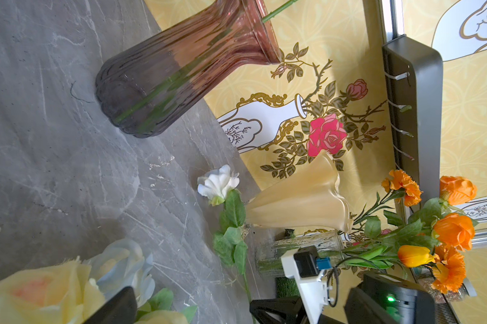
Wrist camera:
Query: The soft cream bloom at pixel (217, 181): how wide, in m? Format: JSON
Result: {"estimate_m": 0.066}
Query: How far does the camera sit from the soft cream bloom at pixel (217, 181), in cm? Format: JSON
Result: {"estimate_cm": 37.5}
